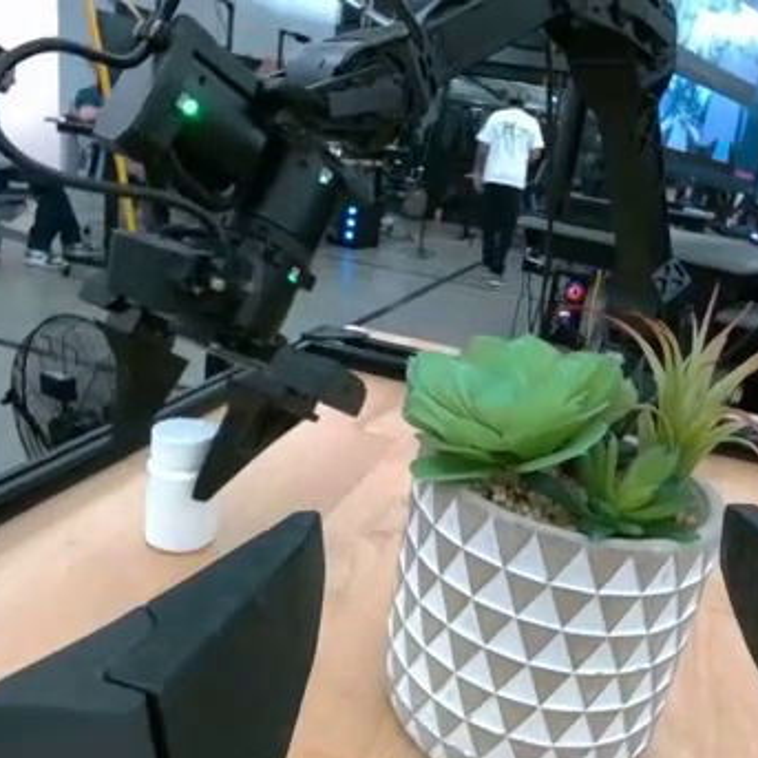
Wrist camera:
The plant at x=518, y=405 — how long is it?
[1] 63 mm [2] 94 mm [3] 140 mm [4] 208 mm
[2]
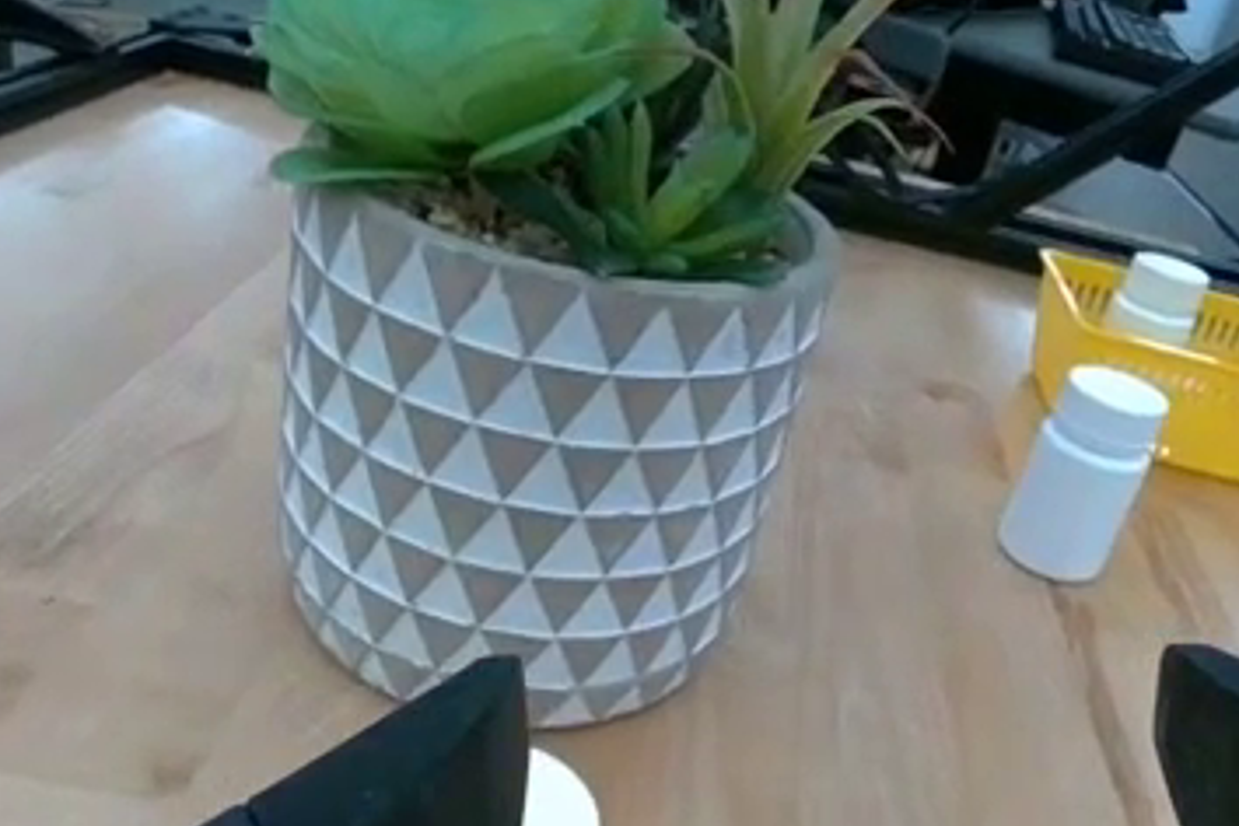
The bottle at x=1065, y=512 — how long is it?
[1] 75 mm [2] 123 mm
[1]
